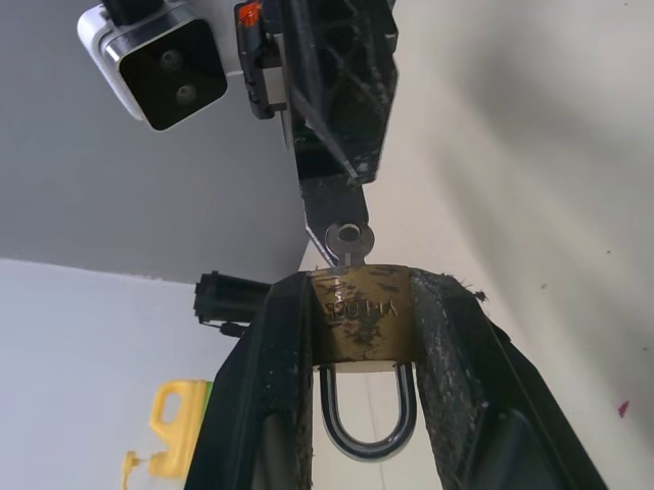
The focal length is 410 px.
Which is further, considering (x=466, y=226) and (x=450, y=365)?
(x=466, y=226)

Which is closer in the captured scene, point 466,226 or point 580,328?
point 580,328

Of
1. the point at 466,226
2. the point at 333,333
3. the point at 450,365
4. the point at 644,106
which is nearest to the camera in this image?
the point at 450,365

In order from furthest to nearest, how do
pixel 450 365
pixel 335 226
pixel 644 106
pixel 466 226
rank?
pixel 466 226, pixel 644 106, pixel 335 226, pixel 450 365

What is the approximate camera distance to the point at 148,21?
14.7cm

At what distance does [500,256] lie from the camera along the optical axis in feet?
0.71

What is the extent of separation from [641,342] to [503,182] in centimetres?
11.0

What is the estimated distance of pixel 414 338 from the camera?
87mm

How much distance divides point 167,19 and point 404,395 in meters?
0.15

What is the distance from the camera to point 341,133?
8.9 cm

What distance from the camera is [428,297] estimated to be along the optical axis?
3.17 inches

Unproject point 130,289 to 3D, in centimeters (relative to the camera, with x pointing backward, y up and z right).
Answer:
(-87.0, -9.3, -42.5)

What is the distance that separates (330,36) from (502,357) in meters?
0.07

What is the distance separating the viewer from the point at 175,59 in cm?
15.6

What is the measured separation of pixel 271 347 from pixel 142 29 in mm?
139

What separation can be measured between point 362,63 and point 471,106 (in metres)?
0.21

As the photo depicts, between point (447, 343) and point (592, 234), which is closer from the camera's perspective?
point (447, 343)

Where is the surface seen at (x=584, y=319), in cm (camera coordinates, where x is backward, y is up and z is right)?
(-16.2, -3.0, 10.5)

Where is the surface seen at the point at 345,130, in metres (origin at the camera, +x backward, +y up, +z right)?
(-0.088, 0.026, 0.004)

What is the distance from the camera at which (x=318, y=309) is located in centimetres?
9.0

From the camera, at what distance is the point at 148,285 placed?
892 millimetres

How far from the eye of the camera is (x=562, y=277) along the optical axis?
0.17 metres

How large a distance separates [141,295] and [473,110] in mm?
812
